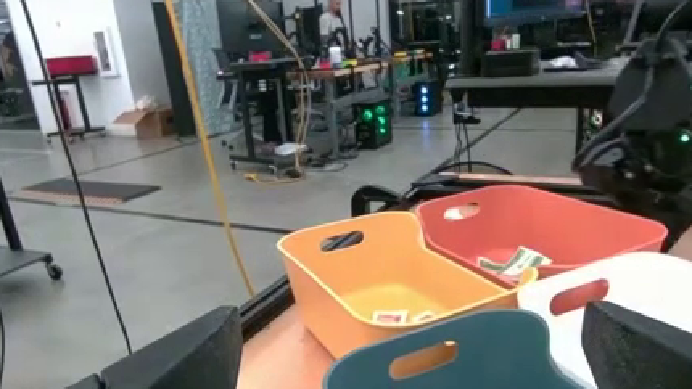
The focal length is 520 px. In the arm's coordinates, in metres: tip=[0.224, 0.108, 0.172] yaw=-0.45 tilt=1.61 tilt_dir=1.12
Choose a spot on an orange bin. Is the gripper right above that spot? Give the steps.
Orange bin: at (382, 274)
Spot straight below the gripper: below the picture
Gap right in the picture ≈ -0.001 m
Gap up in the picture ≈ 0.405 m
Picture right, in the arm's axes = (cos(yaw), sin(yaw)) = (cos(-0.45), sin(-0.45)) = (0.900, -0.435)
Picture up, in the arm's axes = (-sin(yaw), cos(yaw)) = (0.435, 0.900)
Move = gap right × picture right + gap up × picture up = -0.001 × (0.900, -0.435) + 0.405 × (0.435, 0.900) = (0.175, 0.365) m
Target = tip + move = (0.224, 0.108) + (0.175, 0.365) = (0.399, 0.473) m
Length of the move = √(0.175² + 0.365²) = 0.405 m
Lined up (within 0.02 m)? 0.405 ≥ 0.02, so no
